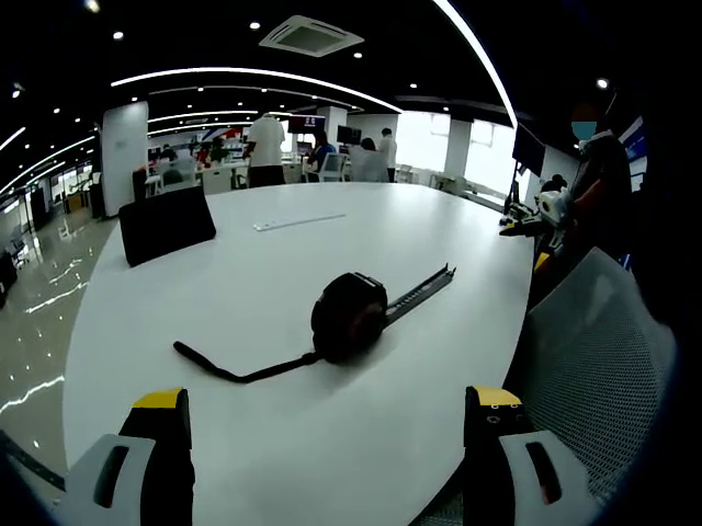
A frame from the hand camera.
### Looking at this photo, is the case located at (349, 316) farther from the camera than point (167, 255)?
1: Yes
2: No
2: No

### Report the depth value at point (228, 320).
1: 27.7 centimetres
2: 15.5 centimetres
1: 27.7 centimetres

### distance from camera to point (405, 266)?
1: 22.9 centimetres
2: 44.8 centimetres
2: 44.8 centimetres

